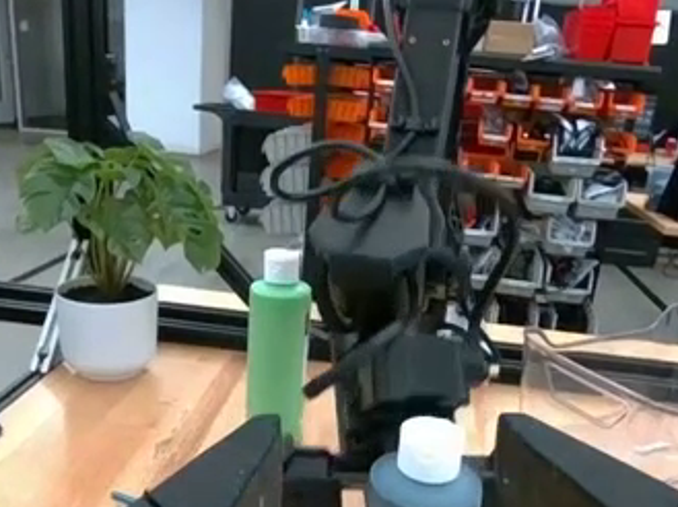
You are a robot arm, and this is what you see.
- sensor-to-grey-blue bottle at pixel (423, 489) distance: 280 millimeters
- the white cap at pixel (431, 437) width estimate: 27 millimeters
- farthest of the white cap at pixel (431, 437) and the green bottle at pixel (281, 293): the green bottle
